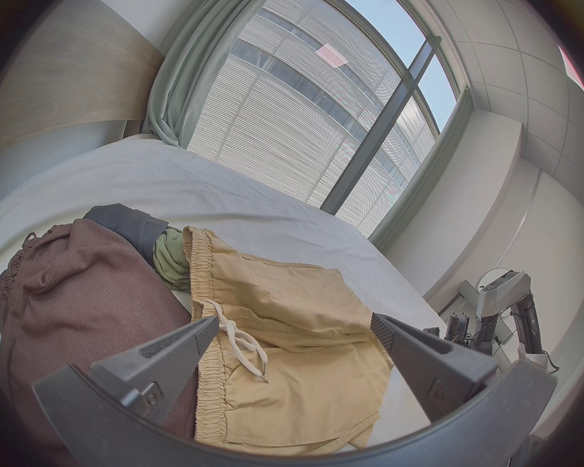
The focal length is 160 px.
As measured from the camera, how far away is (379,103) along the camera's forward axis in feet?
3.860

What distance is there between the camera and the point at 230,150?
1.042m

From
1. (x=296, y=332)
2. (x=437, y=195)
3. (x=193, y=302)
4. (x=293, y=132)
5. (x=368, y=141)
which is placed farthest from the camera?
(x=437, y=195)

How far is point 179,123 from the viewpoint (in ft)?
2.361

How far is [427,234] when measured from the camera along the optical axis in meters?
1.652

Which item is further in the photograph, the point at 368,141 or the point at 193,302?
the point at 368,141

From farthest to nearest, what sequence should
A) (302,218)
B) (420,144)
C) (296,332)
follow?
(420,144)
(302,218)
(296,332)

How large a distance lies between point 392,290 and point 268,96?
1.395m

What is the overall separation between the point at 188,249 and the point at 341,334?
11.52 inches

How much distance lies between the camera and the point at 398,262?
1855mm

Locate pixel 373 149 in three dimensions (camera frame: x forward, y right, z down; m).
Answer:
(1.286, 0.733, -0.756)

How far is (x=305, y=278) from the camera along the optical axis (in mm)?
420

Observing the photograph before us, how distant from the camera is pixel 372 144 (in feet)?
4.217

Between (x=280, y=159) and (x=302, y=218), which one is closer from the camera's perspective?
(x=302, y=218)

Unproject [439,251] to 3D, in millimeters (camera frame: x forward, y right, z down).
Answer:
(1505, 1720, 203)

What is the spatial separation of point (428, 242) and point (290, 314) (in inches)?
85.36

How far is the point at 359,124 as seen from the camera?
4.093ft

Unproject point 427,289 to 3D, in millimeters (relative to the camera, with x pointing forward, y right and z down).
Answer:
(1502, 1576, 648)

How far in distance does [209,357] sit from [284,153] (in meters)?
1.300

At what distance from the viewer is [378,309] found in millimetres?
475

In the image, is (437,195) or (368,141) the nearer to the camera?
(368,141)

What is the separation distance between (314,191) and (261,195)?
2.578 ft

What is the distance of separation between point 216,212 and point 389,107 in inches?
69.50
